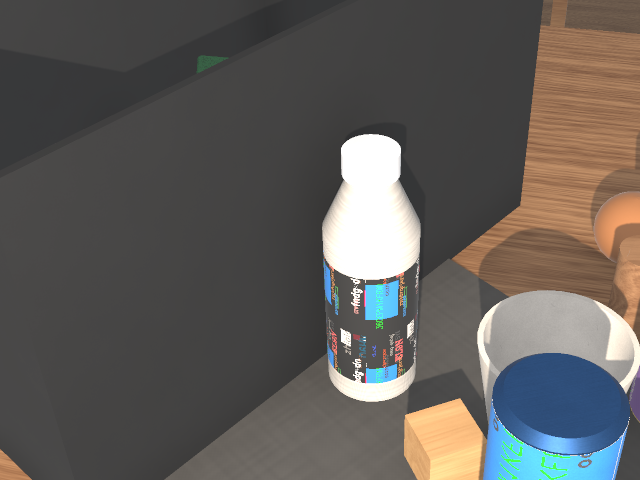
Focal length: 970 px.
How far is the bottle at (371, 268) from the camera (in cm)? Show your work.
True span ≈ 5.0 cm
Opposite edges: (324, 268), (418, 268)
Span in pixels = 418 − 324 = 94 px
Distance = focal length × true span / span in pixels = 970 × 5.0 / 94 = 51.6 cm
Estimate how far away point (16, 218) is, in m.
0.375
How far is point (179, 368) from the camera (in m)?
0.489
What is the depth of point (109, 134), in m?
0.392
